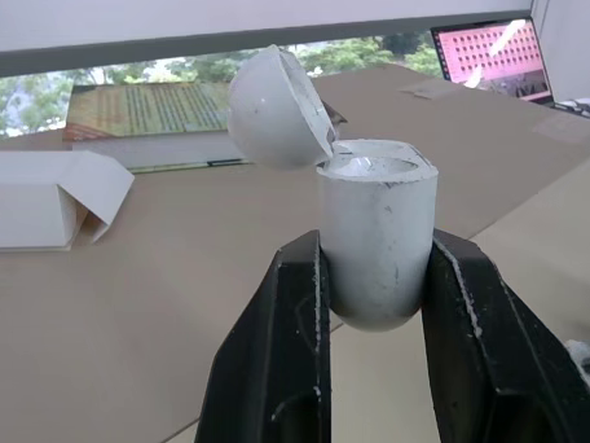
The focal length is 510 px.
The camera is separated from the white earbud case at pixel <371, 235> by 3.1 inches.
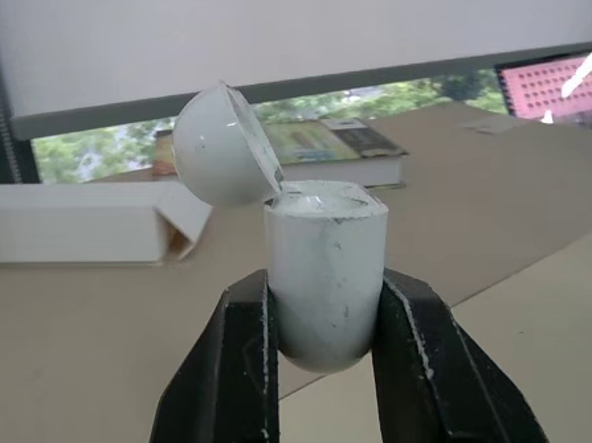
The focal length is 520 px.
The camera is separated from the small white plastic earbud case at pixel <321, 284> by 3.1 inches.
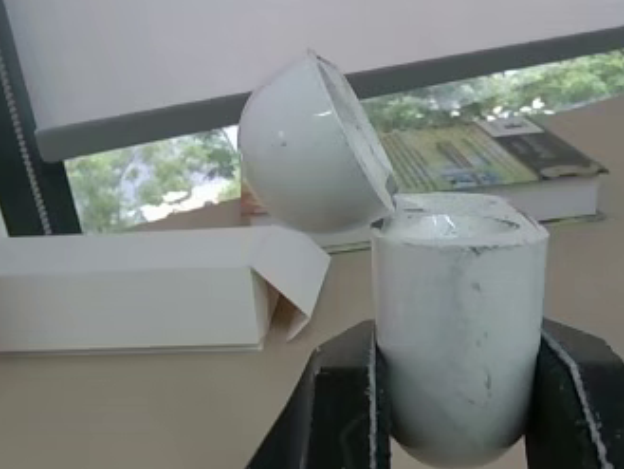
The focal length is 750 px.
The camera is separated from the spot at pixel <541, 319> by 3.6 inches.
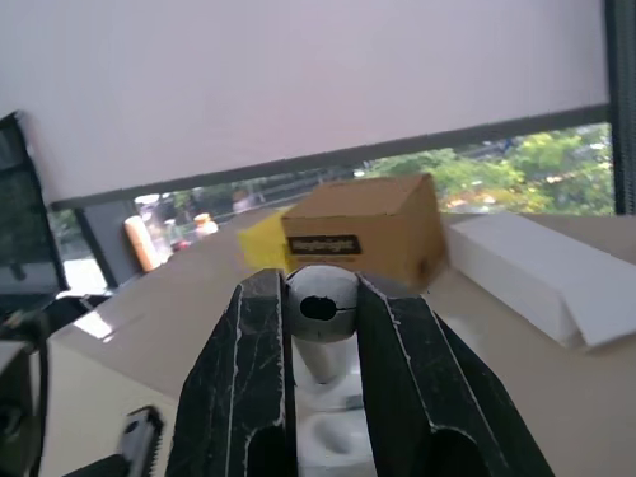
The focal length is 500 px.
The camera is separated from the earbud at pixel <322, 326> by 3.8 inches.
